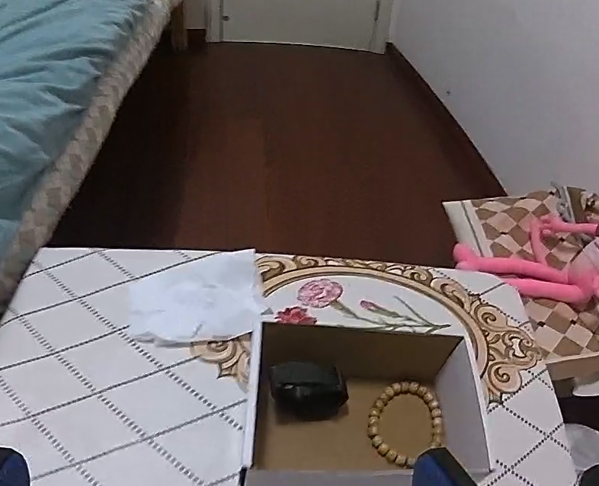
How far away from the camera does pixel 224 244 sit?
116.1 centimetres

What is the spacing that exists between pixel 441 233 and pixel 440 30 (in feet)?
3.264

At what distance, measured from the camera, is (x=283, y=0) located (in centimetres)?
216.5

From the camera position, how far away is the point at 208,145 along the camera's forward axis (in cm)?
149.6

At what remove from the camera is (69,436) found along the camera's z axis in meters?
0.324

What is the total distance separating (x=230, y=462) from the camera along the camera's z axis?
1.095 feet

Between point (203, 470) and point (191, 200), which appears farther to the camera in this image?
point (191, 200)

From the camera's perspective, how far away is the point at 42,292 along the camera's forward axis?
0.429 meters

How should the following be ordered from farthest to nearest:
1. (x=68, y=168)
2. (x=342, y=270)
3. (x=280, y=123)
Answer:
(x=280, y=123) → (x=68, y=168) → (x=342, y=270)

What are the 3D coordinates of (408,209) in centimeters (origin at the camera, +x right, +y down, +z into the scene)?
(32.6, -10.6, 137.9)

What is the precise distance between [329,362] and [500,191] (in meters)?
1.243

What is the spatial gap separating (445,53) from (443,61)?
3.9 cm

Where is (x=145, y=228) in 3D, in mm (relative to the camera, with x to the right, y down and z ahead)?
(-397, -42, 1169)

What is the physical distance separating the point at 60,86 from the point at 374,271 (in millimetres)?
503

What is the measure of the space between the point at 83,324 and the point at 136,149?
1.143m

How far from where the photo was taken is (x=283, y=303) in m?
0.461

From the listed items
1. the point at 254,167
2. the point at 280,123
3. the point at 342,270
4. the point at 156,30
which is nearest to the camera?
the point at 342,270

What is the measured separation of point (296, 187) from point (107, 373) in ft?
3.453

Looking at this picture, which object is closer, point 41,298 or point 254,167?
point 41,298

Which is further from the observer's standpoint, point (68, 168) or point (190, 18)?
point (190, 18)

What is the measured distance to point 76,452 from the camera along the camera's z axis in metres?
0.315

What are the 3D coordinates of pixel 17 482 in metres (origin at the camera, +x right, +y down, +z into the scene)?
(-0.067, 0.057, 0.087)

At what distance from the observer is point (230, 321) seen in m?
0.429
